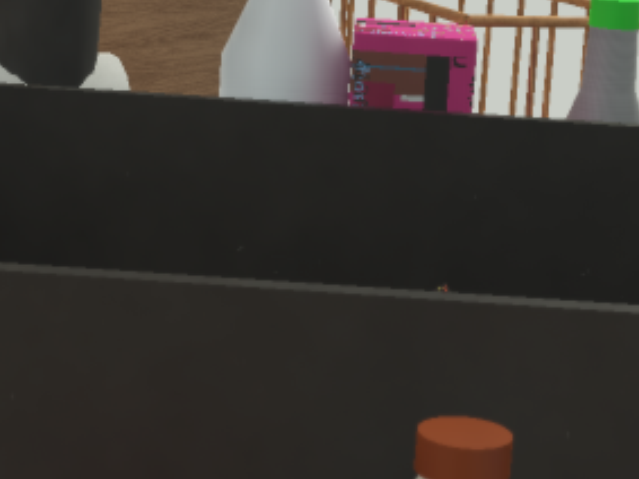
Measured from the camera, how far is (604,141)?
3.353ft

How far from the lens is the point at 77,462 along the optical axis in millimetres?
653

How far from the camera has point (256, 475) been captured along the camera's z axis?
2.146 ft

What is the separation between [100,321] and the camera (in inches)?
25.25

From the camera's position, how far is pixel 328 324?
0.64 m

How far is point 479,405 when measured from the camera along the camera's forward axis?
648mm

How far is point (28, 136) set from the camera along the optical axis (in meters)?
1.02

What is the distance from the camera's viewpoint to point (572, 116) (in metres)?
1.10
